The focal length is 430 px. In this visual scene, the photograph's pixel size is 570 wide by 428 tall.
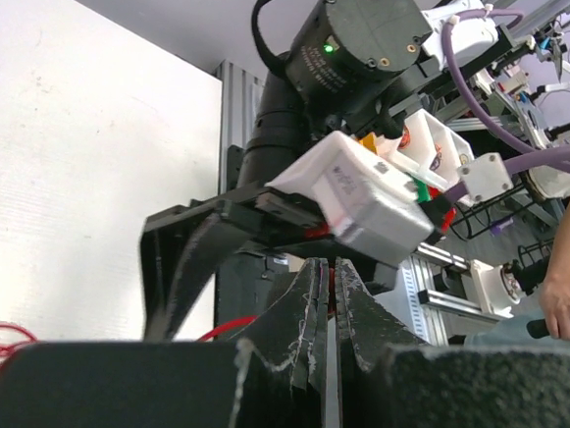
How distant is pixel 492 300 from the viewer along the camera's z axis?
3.495 ft

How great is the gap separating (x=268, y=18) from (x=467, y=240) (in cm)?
274.2

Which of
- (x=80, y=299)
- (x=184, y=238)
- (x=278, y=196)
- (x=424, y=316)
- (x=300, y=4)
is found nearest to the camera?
(x=278, y=196)

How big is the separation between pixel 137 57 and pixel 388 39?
58.4cm

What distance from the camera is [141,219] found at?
57.2 centimetres

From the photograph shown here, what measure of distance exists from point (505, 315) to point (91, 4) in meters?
1.154

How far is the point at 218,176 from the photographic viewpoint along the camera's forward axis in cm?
69.0

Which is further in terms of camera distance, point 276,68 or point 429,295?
point 429,295

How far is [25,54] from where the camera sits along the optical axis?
22.58 inches

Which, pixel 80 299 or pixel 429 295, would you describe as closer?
pixel 80 299

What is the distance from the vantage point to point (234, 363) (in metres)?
0.033

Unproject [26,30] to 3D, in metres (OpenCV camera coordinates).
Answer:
(-0.330, -0.236, 0.590)

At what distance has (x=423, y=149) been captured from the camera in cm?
93.4

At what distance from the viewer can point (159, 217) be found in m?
0.254

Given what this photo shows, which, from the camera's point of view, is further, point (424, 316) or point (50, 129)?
point (424, 316)

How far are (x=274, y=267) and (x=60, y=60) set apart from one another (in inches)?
16.14

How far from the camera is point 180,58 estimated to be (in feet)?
2.667

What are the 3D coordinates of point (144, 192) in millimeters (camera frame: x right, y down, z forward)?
(-184, -28, 593)

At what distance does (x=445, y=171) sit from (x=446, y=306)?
1.073ft

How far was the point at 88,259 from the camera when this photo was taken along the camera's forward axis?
50.6 centimetres

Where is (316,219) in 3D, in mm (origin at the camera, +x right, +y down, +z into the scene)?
(17, 3, 224)

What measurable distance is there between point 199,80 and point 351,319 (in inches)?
29.26

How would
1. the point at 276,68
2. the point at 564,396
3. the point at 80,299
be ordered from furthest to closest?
the point at 80,299 > the point at 276,68 > the point at 564,396
